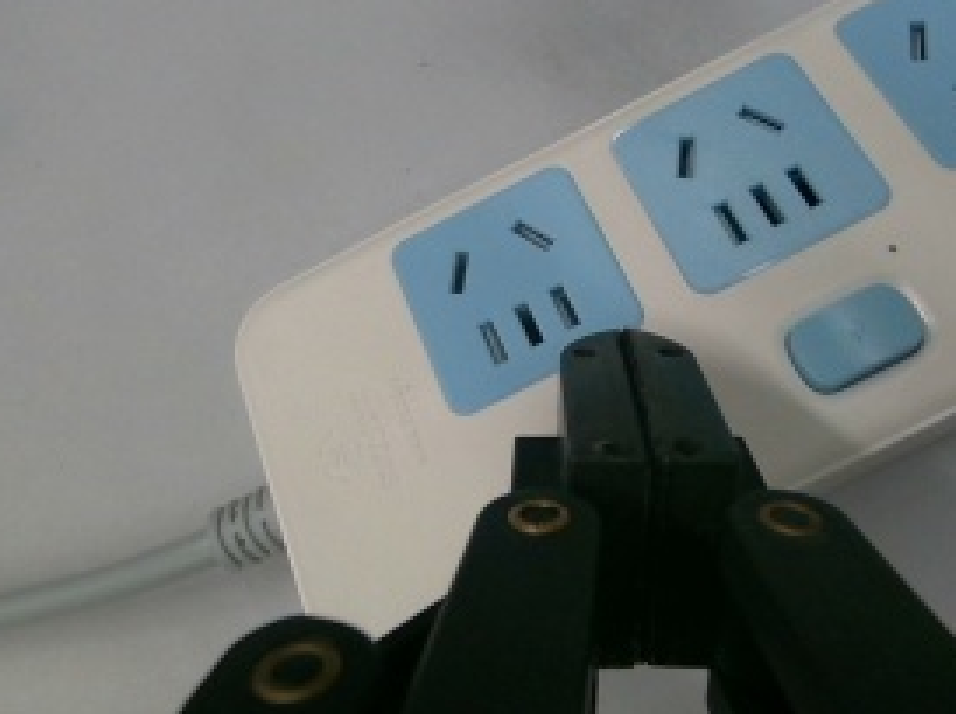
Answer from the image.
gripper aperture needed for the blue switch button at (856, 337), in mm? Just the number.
11

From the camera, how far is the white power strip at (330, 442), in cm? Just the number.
12.3

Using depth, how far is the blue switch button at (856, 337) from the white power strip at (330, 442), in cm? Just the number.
8.2

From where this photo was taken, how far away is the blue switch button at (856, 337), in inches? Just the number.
4.3

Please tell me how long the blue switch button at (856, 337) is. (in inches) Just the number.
0.7

